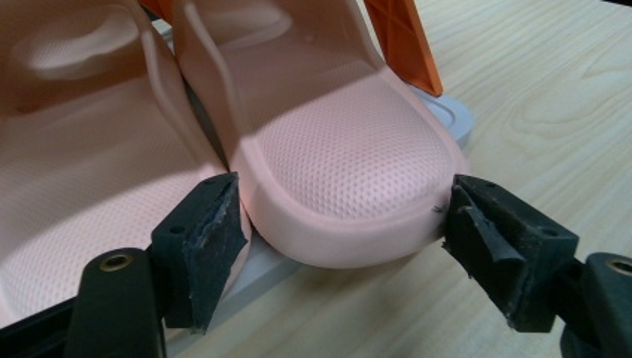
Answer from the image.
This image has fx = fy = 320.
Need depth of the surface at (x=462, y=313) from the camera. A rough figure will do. About 12 cm
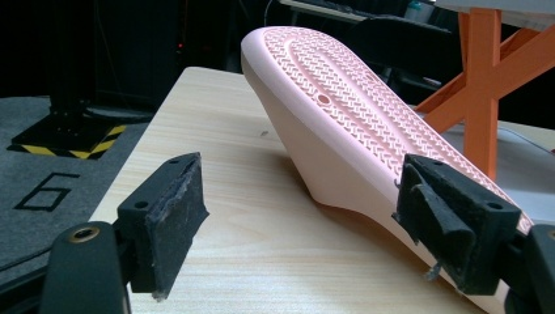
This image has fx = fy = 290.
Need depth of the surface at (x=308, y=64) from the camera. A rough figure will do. About 19 cm
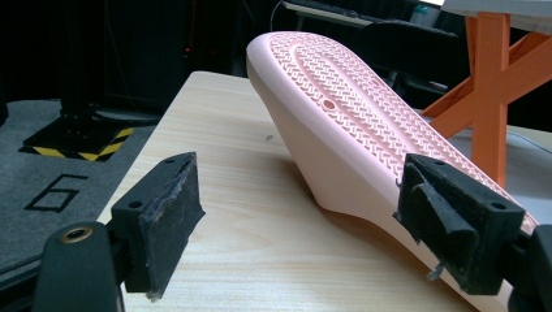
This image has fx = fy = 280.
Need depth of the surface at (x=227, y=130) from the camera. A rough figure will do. About 29 cm
